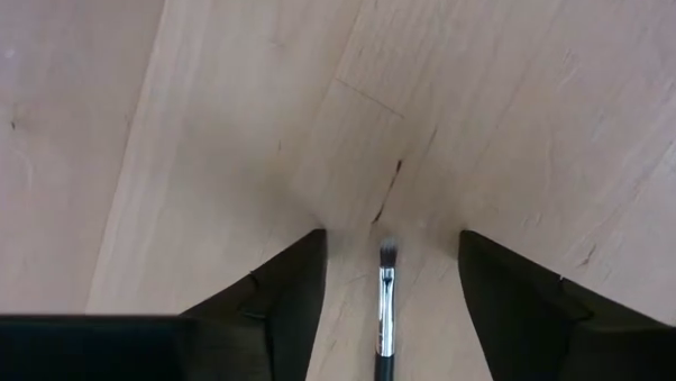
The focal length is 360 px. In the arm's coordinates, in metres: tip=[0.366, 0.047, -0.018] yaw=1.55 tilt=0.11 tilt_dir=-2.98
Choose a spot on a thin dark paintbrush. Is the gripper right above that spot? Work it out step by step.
Thin dark paintbrush: at (386, 302)
Spot straight below the gripper: (391, 245)
Error right in the picture ≈ -0.002 m
Error up in the picture ≈ -0.014 m
Picture right, in the arm's axes = (cos(yaw), sin(yaw)) = (cos(1.55), sin(1.55)) = (0.021, 1.000)
Picture up, in the arm's axes = (-sin(yaw), cos(yaw)) = (-1.000, 0.021)
Move = error right × picture right + error up × picture up = -0.002 × (0.021, 1.000) + (-0.014) × (-1.000, 0.021) = (0.014, -0.002) m
Goal = tip + move = (0.366, 0.047) + (0.014, -0.002) = (0.380, 0.045) m
Distance to move = √(0.014² + (-0.002)²) = 0.014 m
Lined up (within 0.02 m)? 0.014 < 0.02, so yes
